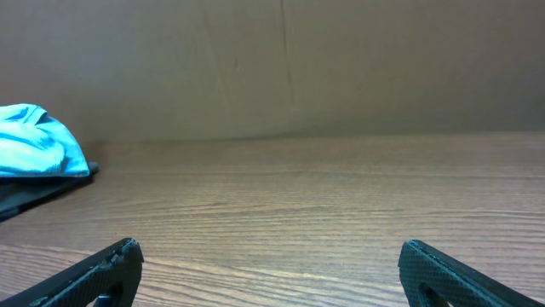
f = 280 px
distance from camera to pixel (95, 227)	42.9 cm
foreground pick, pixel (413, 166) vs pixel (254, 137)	Pixel (413, 166)
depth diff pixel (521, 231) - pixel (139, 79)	-31.2 cm
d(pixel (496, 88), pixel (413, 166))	22.9 cm
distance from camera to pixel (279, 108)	60.8 cm
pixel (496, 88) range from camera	50.5 cm
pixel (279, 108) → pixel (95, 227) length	40.5 cm
